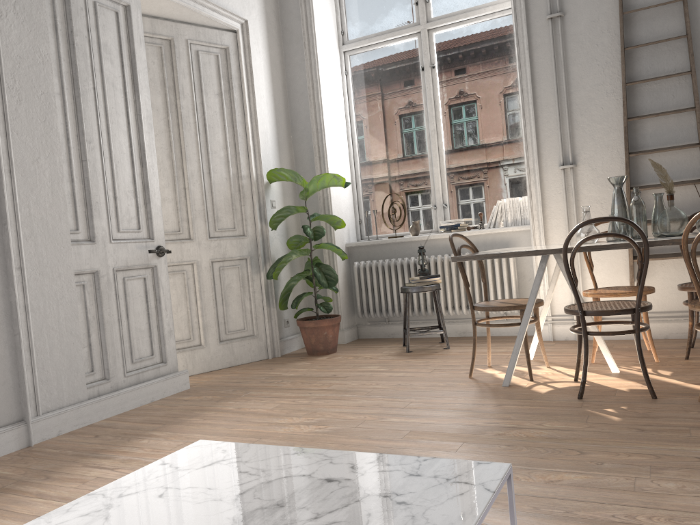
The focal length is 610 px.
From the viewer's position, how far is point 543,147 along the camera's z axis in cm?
479

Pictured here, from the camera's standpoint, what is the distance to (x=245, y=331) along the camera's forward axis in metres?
5.13

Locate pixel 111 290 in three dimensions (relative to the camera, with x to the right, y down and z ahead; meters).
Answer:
(-1.50, 0.15, 3.81)

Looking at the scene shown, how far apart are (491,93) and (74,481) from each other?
450cm

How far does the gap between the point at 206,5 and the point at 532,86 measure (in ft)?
8.69

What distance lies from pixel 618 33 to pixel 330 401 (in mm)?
3416

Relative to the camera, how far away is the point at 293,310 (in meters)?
5.63

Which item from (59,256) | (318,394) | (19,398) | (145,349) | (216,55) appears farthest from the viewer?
(216,55)

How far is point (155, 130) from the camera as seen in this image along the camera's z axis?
185 inches

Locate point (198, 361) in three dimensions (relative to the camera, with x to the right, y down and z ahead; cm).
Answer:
(-121, 75, 483)

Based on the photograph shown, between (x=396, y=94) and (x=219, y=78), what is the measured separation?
5.68 ft

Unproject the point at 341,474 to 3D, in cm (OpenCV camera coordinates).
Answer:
(-2, 45, 131)

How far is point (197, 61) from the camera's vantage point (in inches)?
194

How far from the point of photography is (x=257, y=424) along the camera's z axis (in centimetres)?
320

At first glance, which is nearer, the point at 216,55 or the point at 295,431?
the point at 295,431

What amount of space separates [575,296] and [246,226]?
2917mm

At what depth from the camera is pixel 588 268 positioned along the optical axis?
13.9 ft

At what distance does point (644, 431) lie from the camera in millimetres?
2541

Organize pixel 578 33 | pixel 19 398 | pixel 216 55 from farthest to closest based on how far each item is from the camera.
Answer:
pixel 216 55 → pixel 578 33 → pixel 19 398

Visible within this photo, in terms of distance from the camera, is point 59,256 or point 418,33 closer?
point 59,256

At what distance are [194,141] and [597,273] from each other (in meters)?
3.33

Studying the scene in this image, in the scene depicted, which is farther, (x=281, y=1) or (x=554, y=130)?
(x=281, y=1)

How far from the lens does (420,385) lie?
373cm
